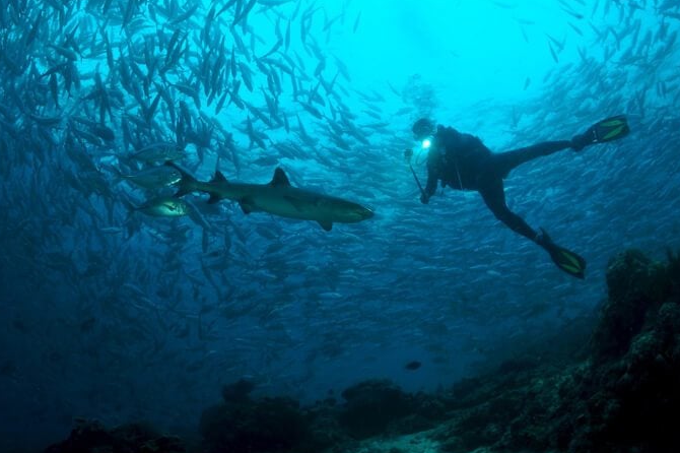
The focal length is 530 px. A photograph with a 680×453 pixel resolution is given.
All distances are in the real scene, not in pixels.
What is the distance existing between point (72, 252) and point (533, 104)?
20.9 m

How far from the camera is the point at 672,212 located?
26.6 m

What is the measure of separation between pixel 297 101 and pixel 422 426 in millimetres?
9953

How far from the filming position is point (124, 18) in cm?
1033

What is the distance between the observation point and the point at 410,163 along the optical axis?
8.39m

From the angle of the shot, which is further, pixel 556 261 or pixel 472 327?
pixel 472 327

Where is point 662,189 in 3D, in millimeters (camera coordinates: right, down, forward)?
(13797, -1668, 23893)

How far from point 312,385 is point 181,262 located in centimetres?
5482

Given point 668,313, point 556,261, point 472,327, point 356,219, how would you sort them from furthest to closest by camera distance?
point 472,327
point 556,261
point 668,313
point 356,219

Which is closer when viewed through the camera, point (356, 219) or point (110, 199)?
point (356, 219)

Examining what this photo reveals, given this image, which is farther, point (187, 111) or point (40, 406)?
point (40, 406)

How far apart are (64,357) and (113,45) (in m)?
27.0

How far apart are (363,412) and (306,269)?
945cm

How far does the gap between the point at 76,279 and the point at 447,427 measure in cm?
1578

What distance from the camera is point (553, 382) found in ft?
24.1

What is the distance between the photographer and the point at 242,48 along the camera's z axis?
13.8m

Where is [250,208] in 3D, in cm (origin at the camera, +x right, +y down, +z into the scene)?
(-62, -13, 362)

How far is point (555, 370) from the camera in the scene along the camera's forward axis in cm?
873

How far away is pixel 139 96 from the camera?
11.2 metres

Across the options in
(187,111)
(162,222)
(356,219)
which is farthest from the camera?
(162,222)

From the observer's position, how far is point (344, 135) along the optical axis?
19.4m

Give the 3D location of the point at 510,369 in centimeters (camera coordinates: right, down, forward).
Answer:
(341, 286, 1135)

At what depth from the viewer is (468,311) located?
1312 inches
